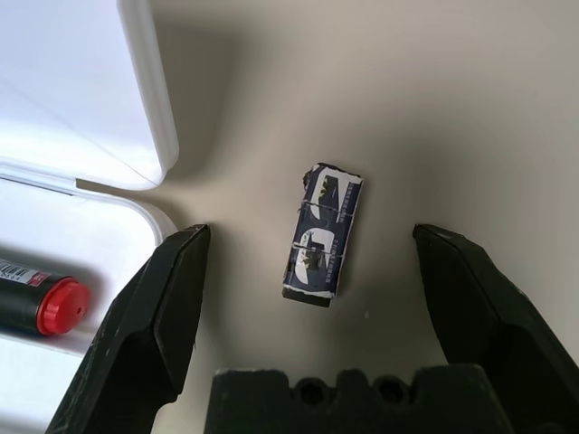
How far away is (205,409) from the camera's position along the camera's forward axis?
0.117 metres

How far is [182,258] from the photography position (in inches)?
3.84

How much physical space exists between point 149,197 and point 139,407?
2.70 inches

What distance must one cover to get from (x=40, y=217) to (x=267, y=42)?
3.87 inches

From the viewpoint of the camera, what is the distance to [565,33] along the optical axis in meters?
0.122

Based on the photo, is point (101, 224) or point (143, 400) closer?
point (143, 400)

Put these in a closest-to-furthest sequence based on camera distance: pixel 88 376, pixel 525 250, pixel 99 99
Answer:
pixel 88 376 → pixel 99 99 → pixel 525 250

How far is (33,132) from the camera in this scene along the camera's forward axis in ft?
0.346

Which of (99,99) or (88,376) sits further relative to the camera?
(99,99)

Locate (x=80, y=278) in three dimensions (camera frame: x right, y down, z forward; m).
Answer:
(-0.068, 0.021, 0.118)

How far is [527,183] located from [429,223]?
0.035 m

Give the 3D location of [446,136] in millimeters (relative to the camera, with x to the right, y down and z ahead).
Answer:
(55, -27, 121)

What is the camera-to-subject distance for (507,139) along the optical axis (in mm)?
120

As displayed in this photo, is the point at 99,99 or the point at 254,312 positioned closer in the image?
the point at 99,99

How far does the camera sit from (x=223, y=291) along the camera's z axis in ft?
0.395

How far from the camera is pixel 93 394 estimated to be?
0.064 meters

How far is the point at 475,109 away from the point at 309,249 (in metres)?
0.075

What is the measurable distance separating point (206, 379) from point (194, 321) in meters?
0.025

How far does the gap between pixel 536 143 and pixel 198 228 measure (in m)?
0.117

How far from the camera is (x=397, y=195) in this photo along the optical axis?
0.396 feet

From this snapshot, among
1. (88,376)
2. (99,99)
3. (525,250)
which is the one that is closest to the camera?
(88,376)

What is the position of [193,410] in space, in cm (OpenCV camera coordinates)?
(-3.0, 6.4, 11.7)

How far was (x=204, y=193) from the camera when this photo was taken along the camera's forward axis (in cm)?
12.2
